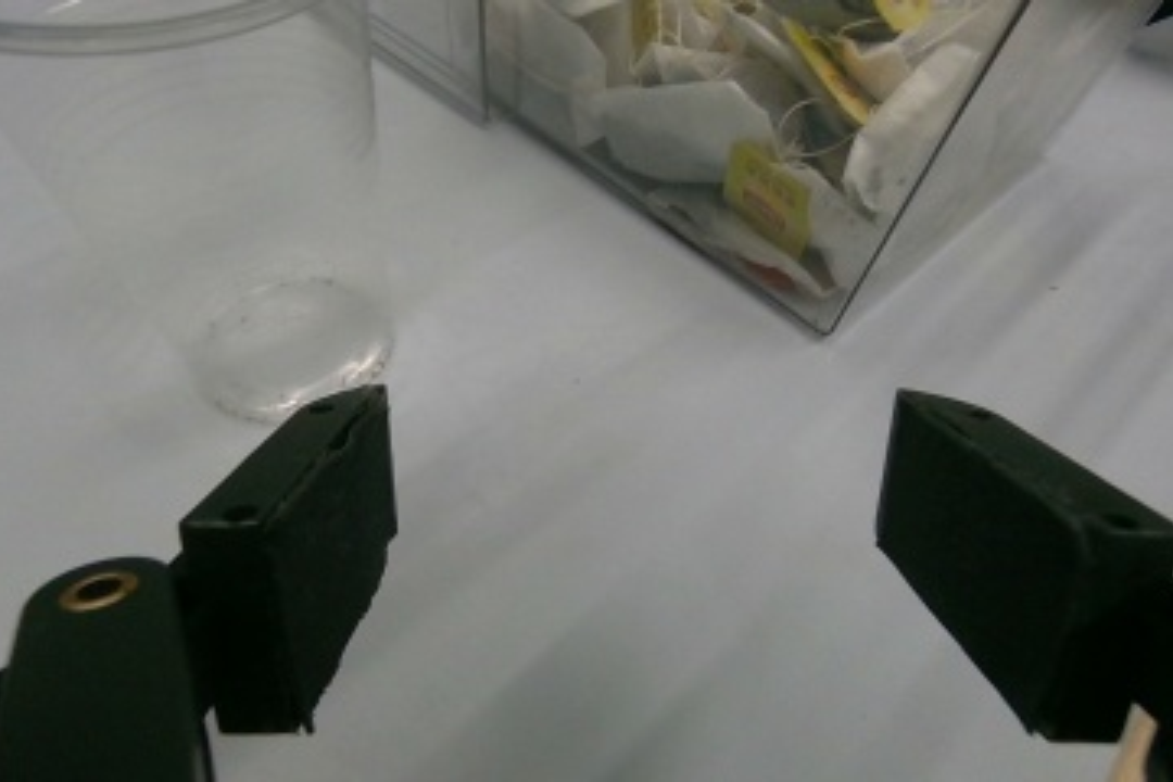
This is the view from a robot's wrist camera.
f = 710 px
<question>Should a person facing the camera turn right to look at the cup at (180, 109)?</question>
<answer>yes</answer>
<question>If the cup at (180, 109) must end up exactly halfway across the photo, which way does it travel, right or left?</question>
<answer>right</answer>
